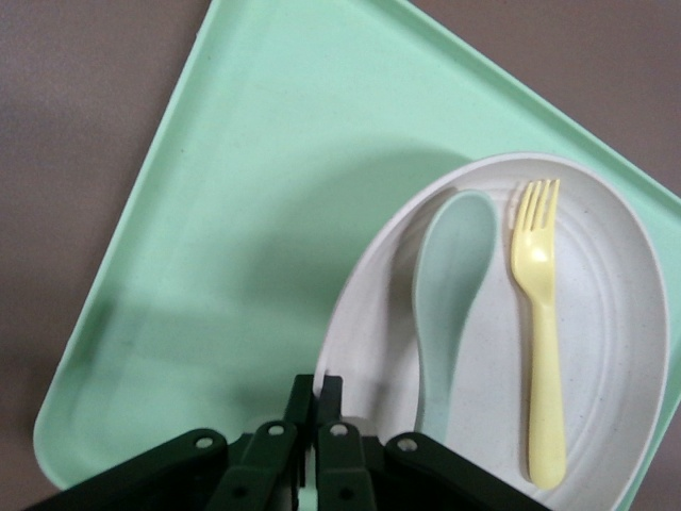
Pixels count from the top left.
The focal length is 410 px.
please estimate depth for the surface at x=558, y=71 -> 23.0 cm
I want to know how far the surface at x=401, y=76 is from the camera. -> 19.7 cm
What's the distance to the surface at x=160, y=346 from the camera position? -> 18.5 cm
